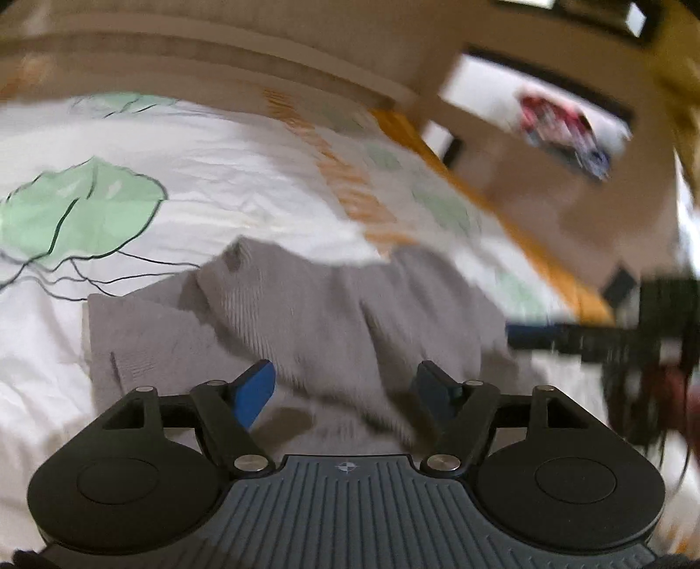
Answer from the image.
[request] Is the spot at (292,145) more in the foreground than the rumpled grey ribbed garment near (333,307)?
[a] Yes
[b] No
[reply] b
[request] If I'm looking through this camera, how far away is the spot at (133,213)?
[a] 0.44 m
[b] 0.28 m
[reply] b
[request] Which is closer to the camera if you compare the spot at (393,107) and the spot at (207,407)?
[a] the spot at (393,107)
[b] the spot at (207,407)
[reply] b
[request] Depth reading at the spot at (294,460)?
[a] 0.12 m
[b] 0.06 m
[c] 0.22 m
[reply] b
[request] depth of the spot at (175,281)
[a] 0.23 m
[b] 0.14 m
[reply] a
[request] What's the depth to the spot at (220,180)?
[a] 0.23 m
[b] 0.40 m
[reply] b
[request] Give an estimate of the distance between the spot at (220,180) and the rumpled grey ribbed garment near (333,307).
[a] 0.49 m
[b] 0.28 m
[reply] b
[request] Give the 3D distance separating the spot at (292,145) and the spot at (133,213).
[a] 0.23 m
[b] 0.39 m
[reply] b
